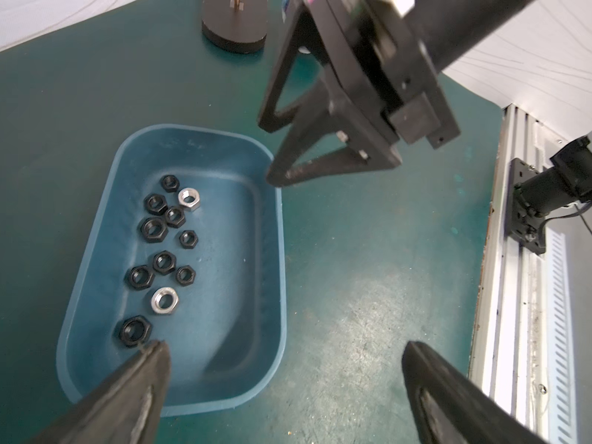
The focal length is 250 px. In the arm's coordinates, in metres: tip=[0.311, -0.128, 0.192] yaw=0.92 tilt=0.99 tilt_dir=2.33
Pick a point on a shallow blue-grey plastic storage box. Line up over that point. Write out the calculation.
Shallow blue-grey plastic storage box: at (222, 332)
Going straight down, the gripper lands at: (243, 358)
Gap right in the picture ~ -0.023 m
Gap up in the picture ~ 0.022 m
Picture right, in the arm's axes = (cos(yaw), sin(yaw)) = (cos(0.92), sin(0.92)) = (0.606, 0.796)
Picture up, in the arm's axes = (-sin(yaw), cos(yaw)) = (-0.796, 0.606)
Move = gap right * picture right + gap up * picture up = -0.023 * (0.606, 0.796) + 0.022 * (-0.796, 0.606) = (-0.031, -0.005) m
Target = tip + move = (0.311, -0.128) + (-0.031, -0.005) = (0.280, -0.133) m
Length of the move = sqrt((-0.031)**2 + (-0.005)**2) = 0.031 m
Lined up to begin with (within 0.02 m)? 0.031 >= 0.02, so no
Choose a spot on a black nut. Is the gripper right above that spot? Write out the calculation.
Black nut: at (136, 327)
Going straight down, the gripper lands at: (243, 358)
Gap right in the picture ~ -0.102 m
Gap up in the picture ~ 0.023 m
Picture right, in the arm's axes = (cos(yaw), sin(yaw)) = (cos(0.92), sin(0.92)) = (0.606, 0.796)
Picture up, in the arm's axes = (-sin(yaw), cos(yaw)) = (-0.796, 0.606)
Move = gap right * picture right + gap up * picture up = -0.102 * (0.606, 0.796) + 0.023 * (-0.796, 0.606) = (-0.080, -0.067) m
Target = tip + move = (0.311, -0.128) + (-0.080, -0.067) = (0.231, -0.195) m
Length of the move = sqrt((-0.080)**2 + (-0.067)**2) = 0.104 m
Lined up (within 0.02 m)? 0.104 >= 0.02, so no
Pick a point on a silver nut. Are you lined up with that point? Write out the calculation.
Silver nut: at (188, 196)
Going straight down, the gripper lands at: (243, 358)
Gap right in the picture ~ -0.080 m
Gap up in the picture ~ 0.161 m
Picture right, in the arm's axes = (cos(yaw), sin(yaw)) = (cos(0.92), sin(0.92)) = (0.606, 0.796)
Picture up, in the arm's axes = (-sin(yaw), cos(yaw)) = (-0.796, 0.606)
Move = gap right * picture right + gap up * picture up = -0.080 * (0.606, 0.796) + 0.161 * (-0.796, 0.606) = (-0.177, 0.034) m
Target = tip + move = (0.311, -0.128) + (-0.177, 0.034) = (0.134, -0.094) m
Length of the move = sqrt((-0.177)**2 + 0.034**2) = 0.180 m
Lined up (within 0.02 m)? 0.180 >= 0.02, so no
